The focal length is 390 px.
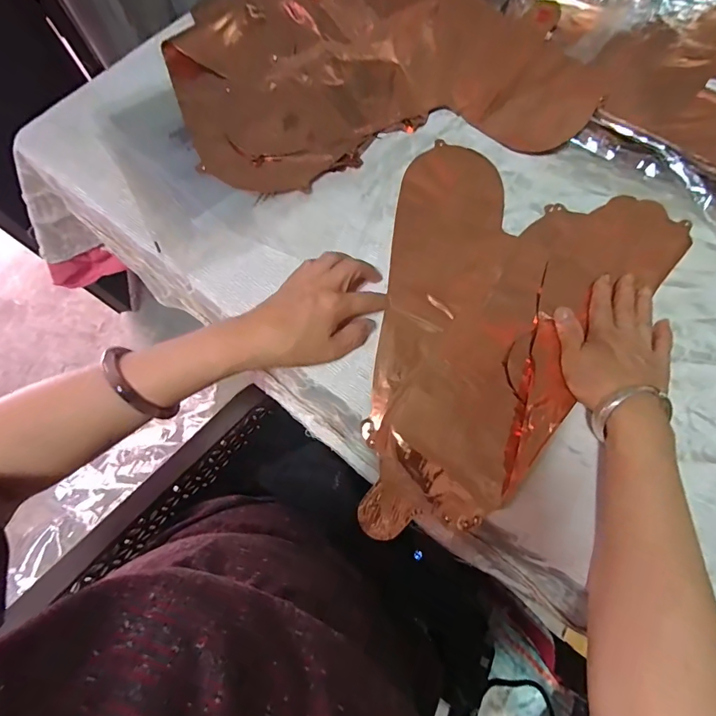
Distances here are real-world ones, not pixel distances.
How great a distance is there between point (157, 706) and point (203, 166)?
0.46 m

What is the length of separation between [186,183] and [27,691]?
42.1 centimetres

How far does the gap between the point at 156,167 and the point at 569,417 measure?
49.6 cm

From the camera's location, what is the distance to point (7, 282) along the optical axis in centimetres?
129.3

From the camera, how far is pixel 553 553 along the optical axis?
31.1 centimetres

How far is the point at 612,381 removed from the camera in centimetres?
32.9

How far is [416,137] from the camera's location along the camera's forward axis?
0.47 metres

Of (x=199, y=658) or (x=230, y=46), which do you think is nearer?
(x=199, y=658)

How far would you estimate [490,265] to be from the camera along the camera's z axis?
0.41 m

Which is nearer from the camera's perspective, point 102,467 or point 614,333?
point 614,333

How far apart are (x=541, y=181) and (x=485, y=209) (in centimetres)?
7.9

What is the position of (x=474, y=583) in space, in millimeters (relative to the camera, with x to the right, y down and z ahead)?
(157, 305, 525)

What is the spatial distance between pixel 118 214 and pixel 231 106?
18.5 cm

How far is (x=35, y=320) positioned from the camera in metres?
1.22

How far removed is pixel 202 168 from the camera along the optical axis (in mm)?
429

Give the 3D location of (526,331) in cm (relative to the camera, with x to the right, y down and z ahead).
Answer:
(16.4, -2.6, 38.0)

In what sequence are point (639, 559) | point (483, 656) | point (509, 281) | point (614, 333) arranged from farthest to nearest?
1. point (483, 656)
2. point (509, 281)
3. point (614, 333)
4. point (639, 559)

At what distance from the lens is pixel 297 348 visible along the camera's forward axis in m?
0.32

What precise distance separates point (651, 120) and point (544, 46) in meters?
0.15

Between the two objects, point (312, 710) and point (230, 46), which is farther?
point (230, 46)

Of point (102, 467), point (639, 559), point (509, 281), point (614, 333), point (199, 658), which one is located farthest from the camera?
point (102, 467)

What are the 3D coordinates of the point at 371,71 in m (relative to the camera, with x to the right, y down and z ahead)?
(0.017, -0.355, 0.482)

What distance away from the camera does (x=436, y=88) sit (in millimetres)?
474
